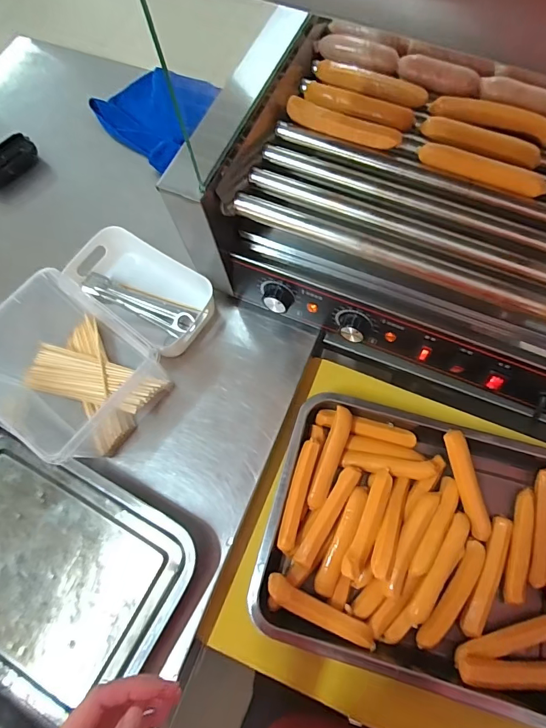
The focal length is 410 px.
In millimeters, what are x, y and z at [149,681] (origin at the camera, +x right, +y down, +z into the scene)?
(-84, 221, 293)

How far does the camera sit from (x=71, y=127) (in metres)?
0.76

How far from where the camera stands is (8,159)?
2.489ft

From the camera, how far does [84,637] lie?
1.638 ft

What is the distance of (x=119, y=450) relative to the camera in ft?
1.89

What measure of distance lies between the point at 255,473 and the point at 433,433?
25.4cm

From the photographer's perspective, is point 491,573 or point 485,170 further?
point 491,573

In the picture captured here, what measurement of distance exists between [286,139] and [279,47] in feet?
0.35

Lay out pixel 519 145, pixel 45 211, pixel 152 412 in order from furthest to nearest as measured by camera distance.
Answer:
pixel 45 211 > pixel 152 412 > pixel 519 145

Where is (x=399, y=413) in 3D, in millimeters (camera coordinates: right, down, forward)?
(182, 71, 566)

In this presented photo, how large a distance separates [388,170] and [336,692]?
0.62m

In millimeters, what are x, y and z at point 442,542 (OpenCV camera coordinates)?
(214, 224, 499)

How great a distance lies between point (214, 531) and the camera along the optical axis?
0.53 meters

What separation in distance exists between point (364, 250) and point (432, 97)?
0.763ft

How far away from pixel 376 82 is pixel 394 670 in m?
0.68

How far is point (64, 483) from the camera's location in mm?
556

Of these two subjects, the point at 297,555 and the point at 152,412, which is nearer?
the point at 297,555

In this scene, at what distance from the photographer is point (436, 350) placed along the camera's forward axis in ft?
1.66

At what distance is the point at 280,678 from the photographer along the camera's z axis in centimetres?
50.1

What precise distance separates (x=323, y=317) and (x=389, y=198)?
21.3cm

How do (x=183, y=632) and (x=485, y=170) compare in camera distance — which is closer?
(x=485, y=170)

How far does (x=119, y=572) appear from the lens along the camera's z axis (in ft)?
1.70

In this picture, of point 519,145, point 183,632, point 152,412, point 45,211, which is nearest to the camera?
point 519,145
